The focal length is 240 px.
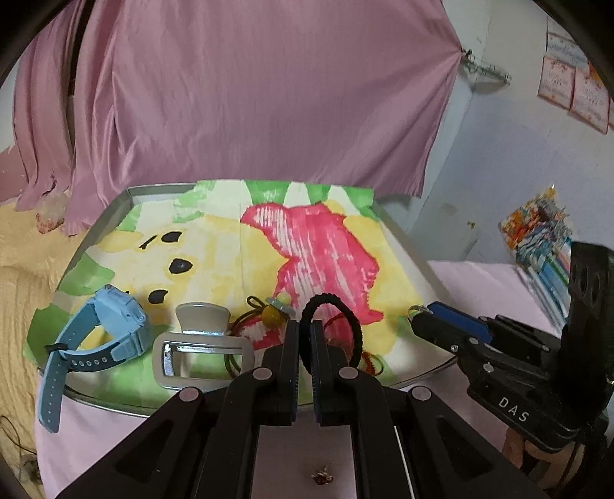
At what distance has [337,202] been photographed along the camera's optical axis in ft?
0.99

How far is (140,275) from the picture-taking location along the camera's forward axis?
180mm

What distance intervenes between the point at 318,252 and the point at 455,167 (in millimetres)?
1262

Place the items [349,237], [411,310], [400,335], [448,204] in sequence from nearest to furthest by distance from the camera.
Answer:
[411,310], [400,335], [349,237], [448,204]

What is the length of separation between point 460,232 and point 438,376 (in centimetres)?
117.8

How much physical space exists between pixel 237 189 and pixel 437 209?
1.30 m

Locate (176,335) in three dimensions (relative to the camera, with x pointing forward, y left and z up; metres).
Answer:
(0.121, 0.075, -0.040)

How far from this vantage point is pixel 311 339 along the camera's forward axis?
0.333ft

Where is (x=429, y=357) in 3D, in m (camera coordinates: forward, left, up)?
(0.181, -0.114, -0.081)

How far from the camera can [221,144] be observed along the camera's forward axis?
2.347 ft

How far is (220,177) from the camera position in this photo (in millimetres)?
786

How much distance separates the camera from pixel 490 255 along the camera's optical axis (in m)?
0.88

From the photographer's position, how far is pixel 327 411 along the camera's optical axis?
63 millimetres

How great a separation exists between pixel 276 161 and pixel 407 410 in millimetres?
903

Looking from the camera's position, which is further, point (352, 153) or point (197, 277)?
point (352, 153)

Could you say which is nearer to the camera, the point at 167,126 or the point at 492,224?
the point at 167,126

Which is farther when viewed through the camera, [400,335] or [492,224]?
[492,224]

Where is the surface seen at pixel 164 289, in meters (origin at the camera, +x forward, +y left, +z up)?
(0.177, 0.119, -0.019)

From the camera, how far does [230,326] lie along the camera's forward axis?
0.555 ft

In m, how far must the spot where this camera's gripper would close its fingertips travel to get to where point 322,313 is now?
0.07

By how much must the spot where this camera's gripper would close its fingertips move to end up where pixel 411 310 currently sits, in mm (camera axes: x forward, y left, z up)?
(34, -82, 2)

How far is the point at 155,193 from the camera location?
0.797ft

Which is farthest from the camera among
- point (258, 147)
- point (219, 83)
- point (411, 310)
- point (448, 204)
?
point (448, 204)

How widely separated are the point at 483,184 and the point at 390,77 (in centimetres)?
69.0

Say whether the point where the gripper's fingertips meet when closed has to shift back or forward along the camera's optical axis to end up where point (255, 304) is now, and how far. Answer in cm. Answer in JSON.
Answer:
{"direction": "forward", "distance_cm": 6.0}

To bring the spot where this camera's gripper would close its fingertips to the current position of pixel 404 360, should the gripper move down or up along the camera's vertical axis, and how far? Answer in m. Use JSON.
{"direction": "down", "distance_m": 0.044}

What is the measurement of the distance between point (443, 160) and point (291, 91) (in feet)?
3.10
